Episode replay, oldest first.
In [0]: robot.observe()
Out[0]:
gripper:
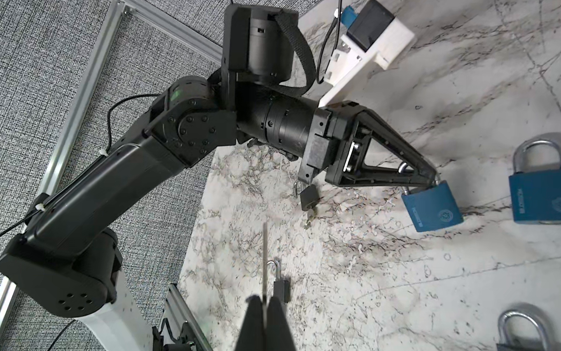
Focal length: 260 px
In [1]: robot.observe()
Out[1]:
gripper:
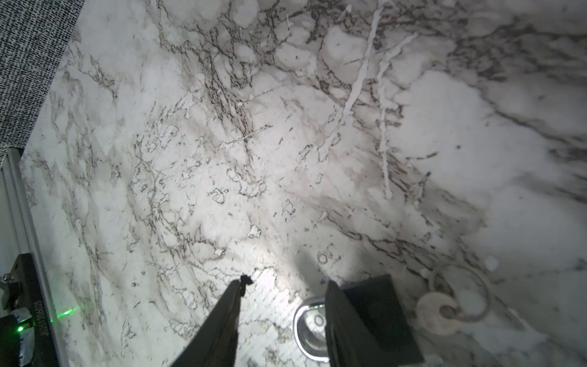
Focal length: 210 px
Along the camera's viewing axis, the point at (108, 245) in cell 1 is 0.20 metres out.
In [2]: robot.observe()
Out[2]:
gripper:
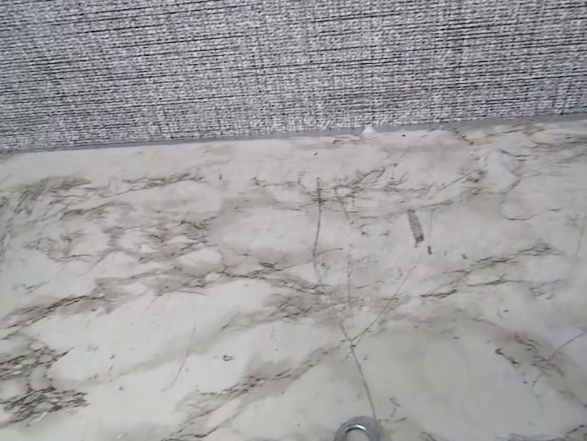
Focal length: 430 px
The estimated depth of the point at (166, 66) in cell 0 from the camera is 0.82 metres.
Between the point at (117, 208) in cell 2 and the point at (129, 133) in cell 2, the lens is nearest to the point at (117, 208) in cell 2.
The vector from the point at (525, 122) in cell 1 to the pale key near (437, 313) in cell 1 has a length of 0.08 metres.
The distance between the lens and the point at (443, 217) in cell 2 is 0.41 metres.
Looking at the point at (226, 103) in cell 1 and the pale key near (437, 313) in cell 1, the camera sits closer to the pale key near (437, 313) in cell 1.
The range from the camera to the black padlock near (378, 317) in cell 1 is 0.09 metres.
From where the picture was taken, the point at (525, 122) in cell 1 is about 0.08 metres away.
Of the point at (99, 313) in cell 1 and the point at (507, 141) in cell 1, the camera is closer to the point at (507, 141) in cell 1.
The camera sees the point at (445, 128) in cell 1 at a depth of 0.10 metres.
